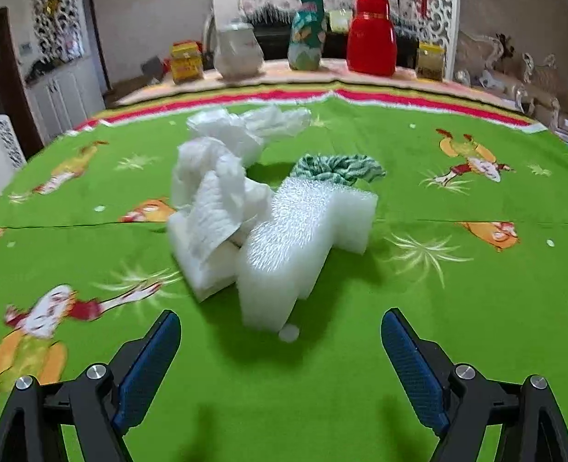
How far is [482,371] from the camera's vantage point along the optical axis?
12.4cm

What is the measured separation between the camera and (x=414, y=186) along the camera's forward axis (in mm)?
263

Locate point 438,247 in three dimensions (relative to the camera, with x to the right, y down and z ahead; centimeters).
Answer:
(12.3, 1.2, 20.1)

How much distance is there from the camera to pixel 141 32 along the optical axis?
109.03 inches

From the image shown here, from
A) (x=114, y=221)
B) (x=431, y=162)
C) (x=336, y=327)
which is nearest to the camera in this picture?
(x=336, y=327)

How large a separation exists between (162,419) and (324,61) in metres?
0.943

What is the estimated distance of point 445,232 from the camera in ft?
0.699

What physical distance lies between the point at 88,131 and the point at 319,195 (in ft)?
1.836

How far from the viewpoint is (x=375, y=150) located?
0.320 meters

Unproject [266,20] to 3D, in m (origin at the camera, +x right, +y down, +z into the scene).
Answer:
(-0.139, -1.709, 1.839)

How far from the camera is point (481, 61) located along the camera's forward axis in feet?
7.037

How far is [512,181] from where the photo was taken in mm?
275

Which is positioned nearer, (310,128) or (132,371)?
(132,371)

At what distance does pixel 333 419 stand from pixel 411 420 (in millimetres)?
43

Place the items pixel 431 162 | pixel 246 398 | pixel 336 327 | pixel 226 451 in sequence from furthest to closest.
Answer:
pixel 431 162
pixel 336 327
pixel 246 398
pixel 226 451

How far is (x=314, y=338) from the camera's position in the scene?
155mm

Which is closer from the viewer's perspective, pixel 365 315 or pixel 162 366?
pixel 162 366

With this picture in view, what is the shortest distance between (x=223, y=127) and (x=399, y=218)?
0.178m

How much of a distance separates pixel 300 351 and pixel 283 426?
0.045 m

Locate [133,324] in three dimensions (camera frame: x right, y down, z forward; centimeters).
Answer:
(-10.0, 6.2, 16.3)

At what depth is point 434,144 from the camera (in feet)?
1.103

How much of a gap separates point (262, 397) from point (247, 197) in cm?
10.4

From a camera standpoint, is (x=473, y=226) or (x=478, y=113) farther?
(x=478, y=113)
